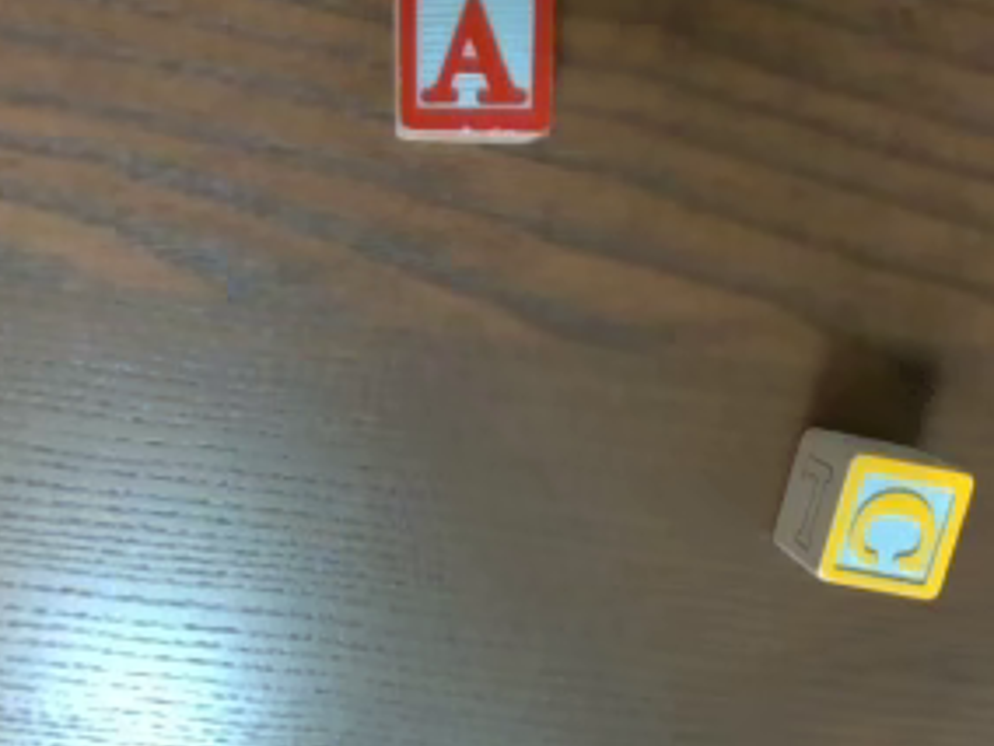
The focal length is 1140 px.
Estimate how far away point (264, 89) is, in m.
0.24
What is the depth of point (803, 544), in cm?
26.4
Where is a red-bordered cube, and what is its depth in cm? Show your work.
Pixel: (470, 5)
Endpoints: (397, 54), (551, 54)
Size in pixels = 551 − 397 = 154 px
Actual size ≈ 2.9 cm
Distance = focal length × actual size ÷ size in pixels = 1140 × 2.9 ÷ 154 = 21.5 cm
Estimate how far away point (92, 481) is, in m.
0.26
